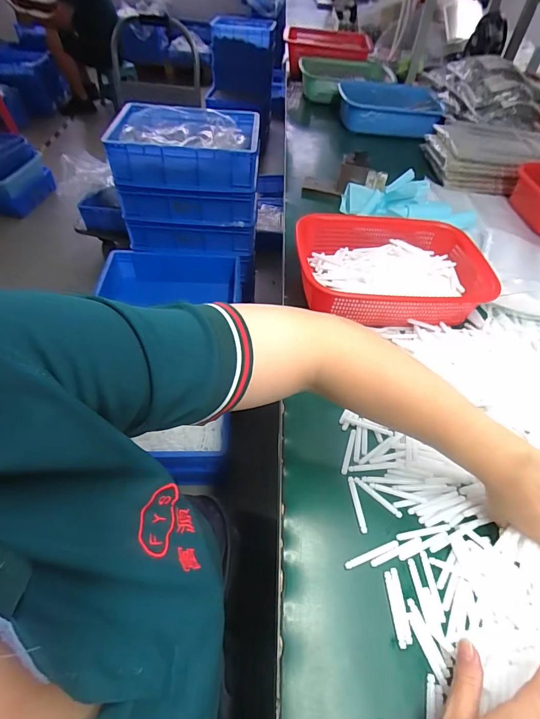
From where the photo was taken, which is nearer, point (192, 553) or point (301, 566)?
point (192, 553)

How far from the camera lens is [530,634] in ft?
1.001

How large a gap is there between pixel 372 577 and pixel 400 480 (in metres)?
0.106

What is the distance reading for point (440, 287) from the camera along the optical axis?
604mm

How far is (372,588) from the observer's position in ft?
1.075

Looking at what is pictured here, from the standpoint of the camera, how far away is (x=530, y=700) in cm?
24.1

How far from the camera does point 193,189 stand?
107.7 cm

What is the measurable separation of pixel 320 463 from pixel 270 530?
0.212 meters

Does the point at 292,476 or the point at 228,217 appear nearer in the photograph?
the point at 292,476

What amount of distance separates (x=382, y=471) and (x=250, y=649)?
11.34 inches

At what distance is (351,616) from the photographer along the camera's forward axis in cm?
31.4

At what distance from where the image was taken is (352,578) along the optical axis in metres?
0.332

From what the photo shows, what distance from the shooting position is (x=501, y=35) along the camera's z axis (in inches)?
51.79

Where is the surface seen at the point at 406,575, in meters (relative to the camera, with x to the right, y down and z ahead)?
(0.129, 0.206, 0.336)

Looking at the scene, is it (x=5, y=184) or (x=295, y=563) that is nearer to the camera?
(x=295, y=563)

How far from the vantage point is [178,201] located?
1.104m

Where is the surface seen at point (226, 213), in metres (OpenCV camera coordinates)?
(-0.128, -0.427, 1.136)

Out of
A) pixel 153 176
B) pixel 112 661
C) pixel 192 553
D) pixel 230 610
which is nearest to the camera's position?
pixel 112 661

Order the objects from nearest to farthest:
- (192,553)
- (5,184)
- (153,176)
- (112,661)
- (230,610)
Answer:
1. (112,661)
2. (192,553)
3. (230,610)
4. (153,176)
5. (5,184)

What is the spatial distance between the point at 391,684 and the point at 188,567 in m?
0.199

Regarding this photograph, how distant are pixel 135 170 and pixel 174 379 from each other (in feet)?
3.351

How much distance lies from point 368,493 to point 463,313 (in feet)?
1.101

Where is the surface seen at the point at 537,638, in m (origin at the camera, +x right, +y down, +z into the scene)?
(0.231, 0.242, 0.303)
